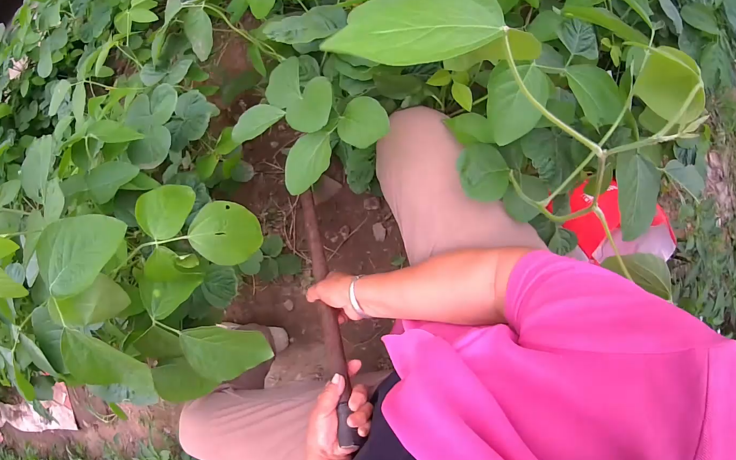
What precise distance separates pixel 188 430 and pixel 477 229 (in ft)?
1.601

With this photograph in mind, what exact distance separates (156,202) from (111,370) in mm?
175

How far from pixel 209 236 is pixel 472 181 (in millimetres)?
271

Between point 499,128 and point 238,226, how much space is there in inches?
10.19

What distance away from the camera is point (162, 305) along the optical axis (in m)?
0.279

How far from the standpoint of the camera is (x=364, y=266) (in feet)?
2.576

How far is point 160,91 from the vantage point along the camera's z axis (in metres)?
0.406

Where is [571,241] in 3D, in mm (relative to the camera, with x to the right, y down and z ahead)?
(338, 19, 472)

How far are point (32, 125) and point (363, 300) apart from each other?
4.014 feet

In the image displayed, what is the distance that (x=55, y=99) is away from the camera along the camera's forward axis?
0.382 m

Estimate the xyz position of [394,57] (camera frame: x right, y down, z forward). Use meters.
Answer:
(0.013, -0.072, 0.126)

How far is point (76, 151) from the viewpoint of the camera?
325mm

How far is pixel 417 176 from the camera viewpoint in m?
0.396

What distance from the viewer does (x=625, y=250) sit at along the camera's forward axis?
696 millimetres

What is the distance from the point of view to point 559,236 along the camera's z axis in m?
0.463

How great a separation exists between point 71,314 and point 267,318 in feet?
2.069

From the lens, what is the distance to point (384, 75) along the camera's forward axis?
1.187 feet

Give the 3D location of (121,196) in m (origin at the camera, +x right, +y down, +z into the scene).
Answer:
(-0.349, -0.049, 0.377)
